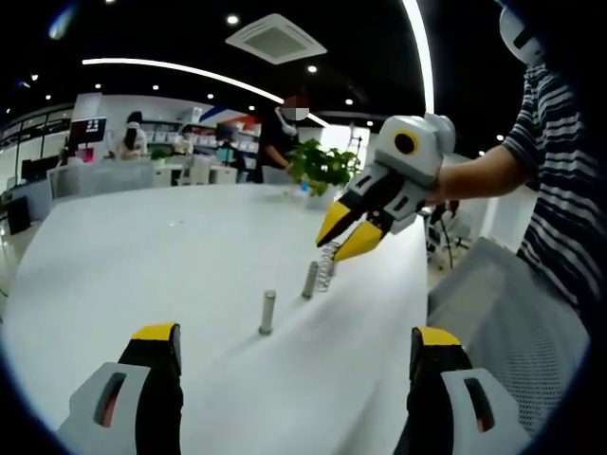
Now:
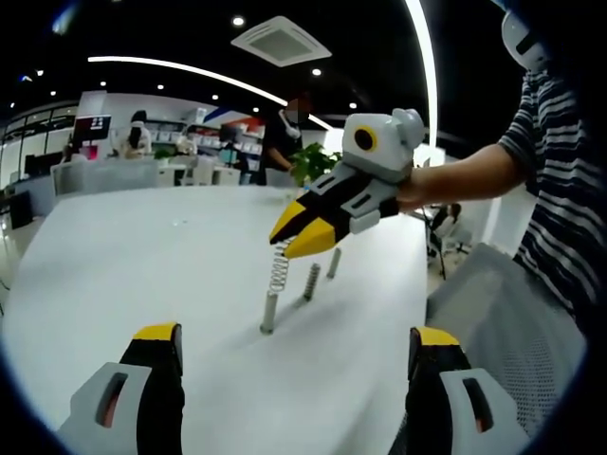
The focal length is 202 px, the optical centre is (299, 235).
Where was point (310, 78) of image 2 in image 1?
[306, 75]
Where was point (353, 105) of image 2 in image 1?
[349, 101]
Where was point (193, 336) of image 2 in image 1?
[193, 337]
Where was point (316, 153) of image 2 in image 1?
[313, 149]
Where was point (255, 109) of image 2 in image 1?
[251, 107]
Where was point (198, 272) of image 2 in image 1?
[196, 273]
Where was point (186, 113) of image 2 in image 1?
[182, 113]
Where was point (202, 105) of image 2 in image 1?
[198, 105]
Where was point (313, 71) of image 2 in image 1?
[308, 68]
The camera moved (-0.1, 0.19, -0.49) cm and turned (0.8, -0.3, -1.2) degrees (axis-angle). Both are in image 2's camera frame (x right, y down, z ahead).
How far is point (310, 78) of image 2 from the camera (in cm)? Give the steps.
In image 1: (306, 75)
Lens distortion: too large to triangulate
Depth ≈ 321.5 cm
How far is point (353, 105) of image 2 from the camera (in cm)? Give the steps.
In image 1: (349, 101)
Lens distortion: too large to triangulate
Depth ≈ 401.5 cm
